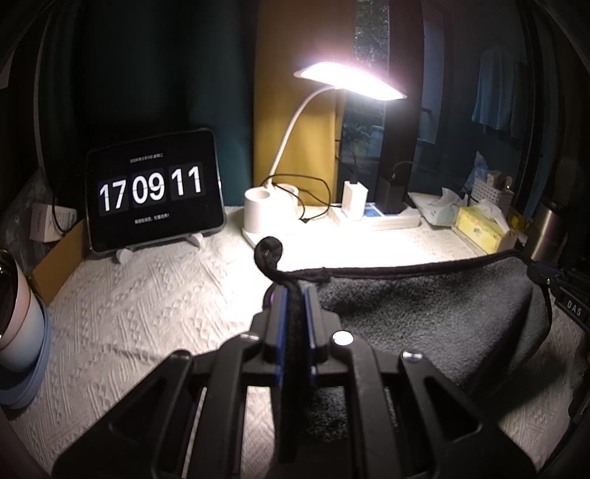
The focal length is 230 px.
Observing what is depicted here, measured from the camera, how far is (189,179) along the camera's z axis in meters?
0.340

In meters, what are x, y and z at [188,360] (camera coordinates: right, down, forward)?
(-0.035, 0.041, 0.063)

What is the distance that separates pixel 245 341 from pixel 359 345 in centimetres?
4.0

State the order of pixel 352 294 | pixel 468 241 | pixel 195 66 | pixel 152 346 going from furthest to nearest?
pixel 468 241 → pixel 195 66 → pixel 152 346 → pixel 352 294

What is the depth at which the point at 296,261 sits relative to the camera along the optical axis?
0.324m

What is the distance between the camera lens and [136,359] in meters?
0.167

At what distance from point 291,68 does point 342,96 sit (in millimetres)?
101

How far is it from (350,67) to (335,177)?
279 millimetres

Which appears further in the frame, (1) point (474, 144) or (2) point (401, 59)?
(1) point (474, 144)

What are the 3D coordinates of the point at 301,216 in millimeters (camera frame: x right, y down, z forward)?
(15, -39, 412)

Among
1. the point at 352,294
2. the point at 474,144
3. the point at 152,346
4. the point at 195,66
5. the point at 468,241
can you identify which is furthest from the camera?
the point at 474,144

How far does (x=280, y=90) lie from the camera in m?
0.304

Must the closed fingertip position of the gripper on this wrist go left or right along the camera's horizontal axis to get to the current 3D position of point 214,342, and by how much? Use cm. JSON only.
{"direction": "left", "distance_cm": 8.0}

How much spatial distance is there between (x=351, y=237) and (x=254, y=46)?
37.0cm

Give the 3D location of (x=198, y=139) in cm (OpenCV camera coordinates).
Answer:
(-16.4, -17.0, 34.0)

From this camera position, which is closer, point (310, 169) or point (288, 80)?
point (288, 80)

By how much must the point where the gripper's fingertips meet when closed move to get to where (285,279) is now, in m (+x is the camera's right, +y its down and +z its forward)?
(-0.004, -0.010, 0.003)

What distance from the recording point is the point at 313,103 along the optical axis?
1.014 ft

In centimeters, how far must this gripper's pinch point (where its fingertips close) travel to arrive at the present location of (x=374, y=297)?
5.2

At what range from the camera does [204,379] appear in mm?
62

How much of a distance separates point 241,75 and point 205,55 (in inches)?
2.96

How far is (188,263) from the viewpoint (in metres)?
0.300

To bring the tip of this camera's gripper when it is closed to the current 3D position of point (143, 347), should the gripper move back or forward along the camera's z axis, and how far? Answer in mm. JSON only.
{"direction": "forward", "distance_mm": 50}

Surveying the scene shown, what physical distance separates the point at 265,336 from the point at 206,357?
0.078 feet

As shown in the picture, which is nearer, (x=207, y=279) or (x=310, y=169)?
(x=207, y=279)

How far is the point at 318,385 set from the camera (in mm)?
63

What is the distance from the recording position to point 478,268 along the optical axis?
0.503ft
